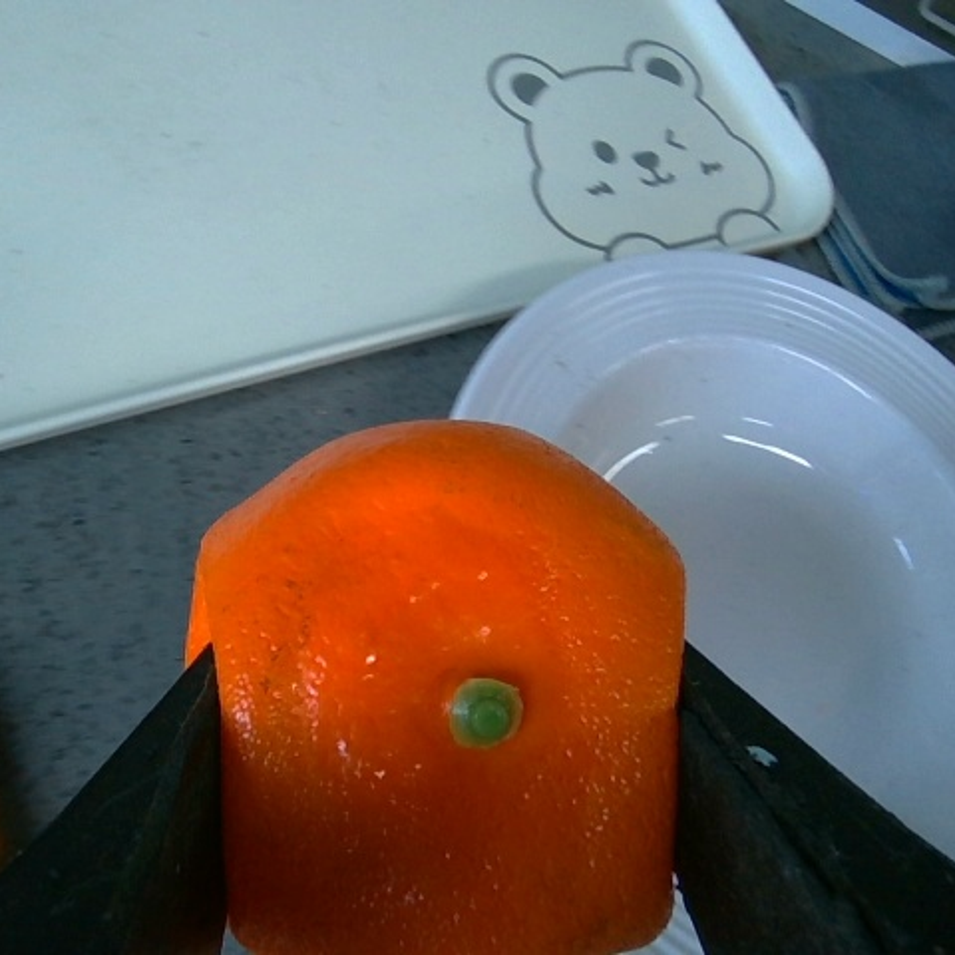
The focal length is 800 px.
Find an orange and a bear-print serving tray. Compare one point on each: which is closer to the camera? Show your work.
Orange: pixel (438, 611), depth ~ 8.2 cm
Bear-print serving tray: pixel (22, 223), depth ~ 23.7 cm
Comparison: 8.2 < 23.7
Answer: orange
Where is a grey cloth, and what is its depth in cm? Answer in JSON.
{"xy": [908, 140], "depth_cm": 35.4}
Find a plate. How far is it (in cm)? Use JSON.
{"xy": [814, 458], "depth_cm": 26.4}
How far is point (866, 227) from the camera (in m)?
0.323
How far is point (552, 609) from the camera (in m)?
0.083
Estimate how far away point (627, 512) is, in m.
0.092
